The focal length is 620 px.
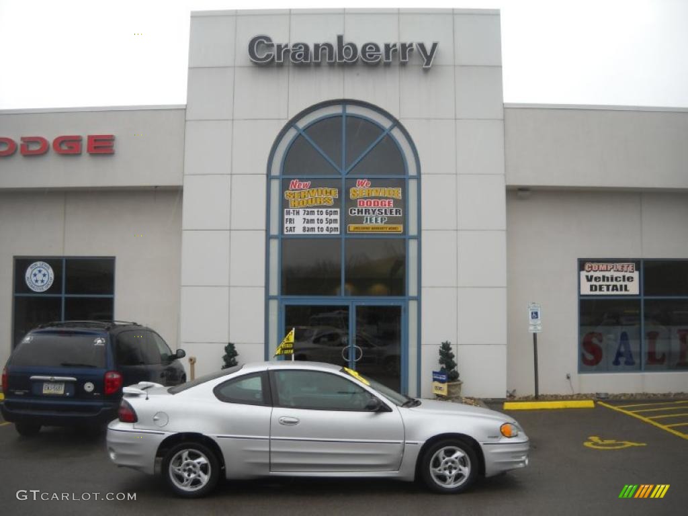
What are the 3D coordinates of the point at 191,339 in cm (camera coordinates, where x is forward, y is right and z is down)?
(1348, -332, 178)

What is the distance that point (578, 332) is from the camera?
14.2m

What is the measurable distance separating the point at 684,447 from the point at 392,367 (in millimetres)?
5815

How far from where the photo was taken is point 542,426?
1092cm

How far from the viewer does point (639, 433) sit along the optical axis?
10.2 m

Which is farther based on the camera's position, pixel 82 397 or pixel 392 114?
pixel 392 114

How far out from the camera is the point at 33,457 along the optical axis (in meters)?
8.47

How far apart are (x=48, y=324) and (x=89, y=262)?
5.82m

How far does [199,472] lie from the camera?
6684mm

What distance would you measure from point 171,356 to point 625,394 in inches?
393

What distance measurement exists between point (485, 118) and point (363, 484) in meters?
9.06

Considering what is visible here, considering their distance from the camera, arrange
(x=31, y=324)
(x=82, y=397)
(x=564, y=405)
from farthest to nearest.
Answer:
(x=31, y=324) → (x=564, y=405) → (x=82, y=397)

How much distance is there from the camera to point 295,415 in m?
6.76

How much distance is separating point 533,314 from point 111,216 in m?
10.0

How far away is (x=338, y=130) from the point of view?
13836 mm

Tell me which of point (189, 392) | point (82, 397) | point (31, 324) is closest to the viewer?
point (189, 392)

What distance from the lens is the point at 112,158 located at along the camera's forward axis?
14.3 metres

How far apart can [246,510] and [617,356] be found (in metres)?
10.9

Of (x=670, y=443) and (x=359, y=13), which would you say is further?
(x=359, y=13)

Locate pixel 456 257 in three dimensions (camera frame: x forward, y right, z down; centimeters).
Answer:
(1341, 243, -1)

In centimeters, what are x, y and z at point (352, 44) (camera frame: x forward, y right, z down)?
(1373, 19, -474)

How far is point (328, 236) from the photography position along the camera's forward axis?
44.4 feet
